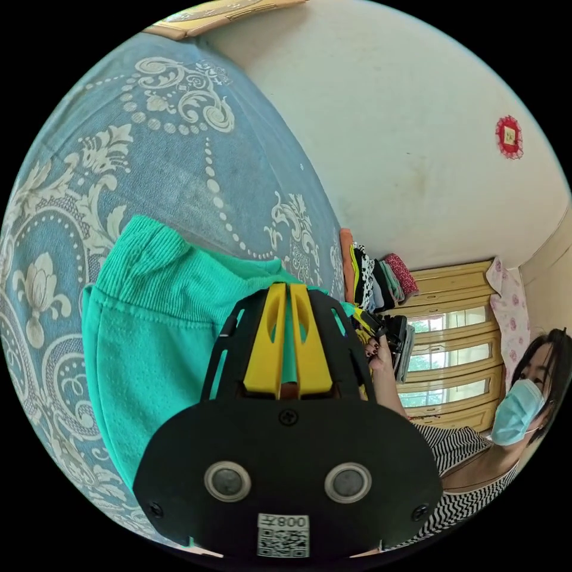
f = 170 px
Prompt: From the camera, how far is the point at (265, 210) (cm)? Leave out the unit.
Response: 29.0

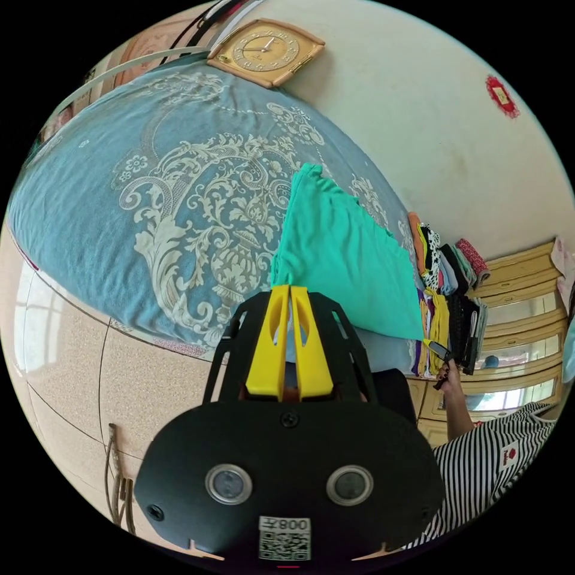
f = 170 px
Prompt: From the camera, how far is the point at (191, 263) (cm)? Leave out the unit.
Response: 19.9

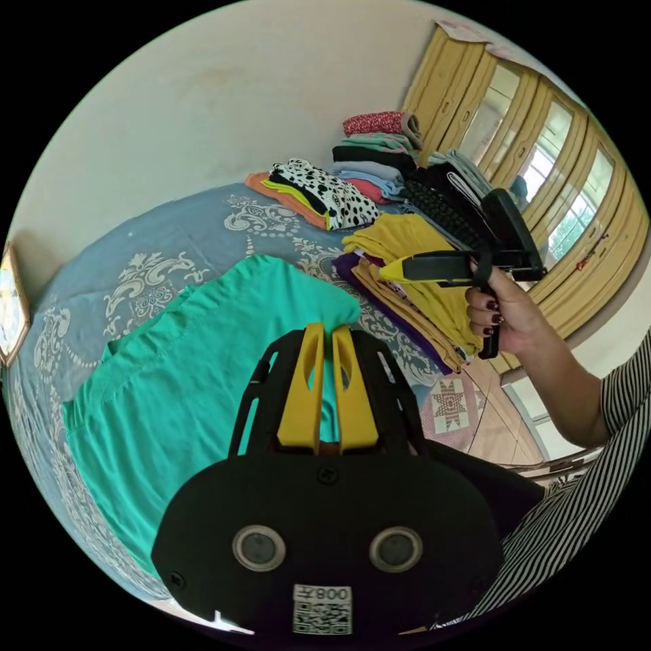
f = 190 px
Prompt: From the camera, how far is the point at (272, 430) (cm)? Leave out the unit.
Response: 6.3

